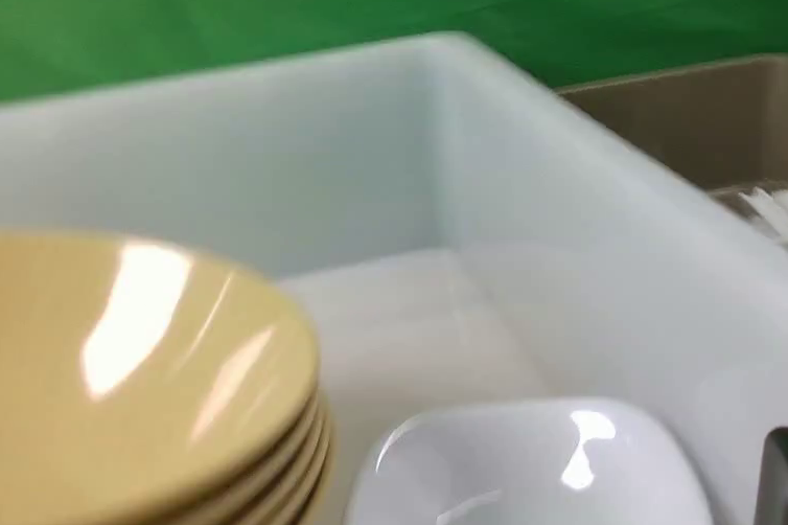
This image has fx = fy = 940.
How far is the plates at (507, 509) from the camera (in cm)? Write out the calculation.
Real span ~ 13.2 cm
Edge pixels: (345, 519), (706, 499)
Span in pixels = sqrt((706 - 345)**2 + (519 - 499)**2) = 362 px
Distance = focal length * real span / span in pixels = 940 * 13.2 / 362 = 34.3 cm
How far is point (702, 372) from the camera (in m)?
0.34
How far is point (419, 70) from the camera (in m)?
0.59
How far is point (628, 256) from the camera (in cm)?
38.7
